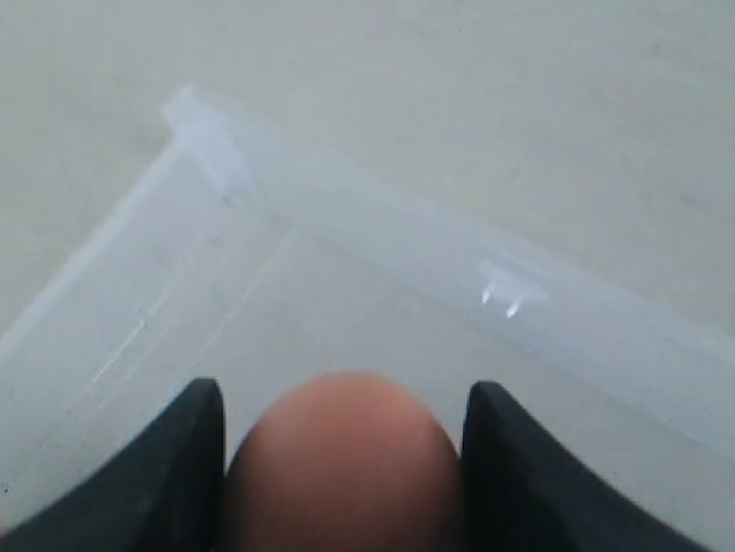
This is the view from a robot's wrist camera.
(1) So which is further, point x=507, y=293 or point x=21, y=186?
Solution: point x=21, y=186
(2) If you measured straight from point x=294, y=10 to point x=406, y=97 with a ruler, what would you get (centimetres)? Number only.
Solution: 11.7
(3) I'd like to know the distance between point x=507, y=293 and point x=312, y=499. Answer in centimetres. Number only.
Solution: 23.2
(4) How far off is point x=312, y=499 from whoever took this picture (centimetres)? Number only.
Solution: 9.8
